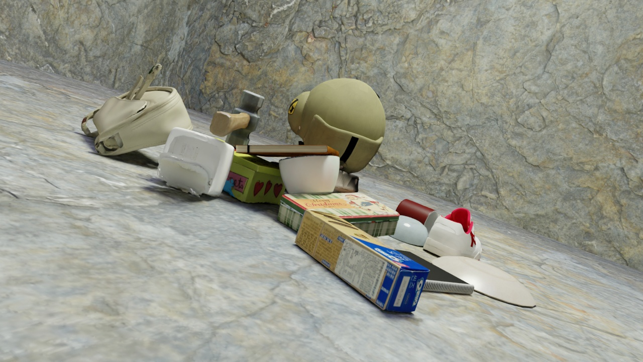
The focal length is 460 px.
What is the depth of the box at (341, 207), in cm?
81.3
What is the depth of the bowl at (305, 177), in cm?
86.1
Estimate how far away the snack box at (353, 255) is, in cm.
60.5
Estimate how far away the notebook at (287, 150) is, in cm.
90.9
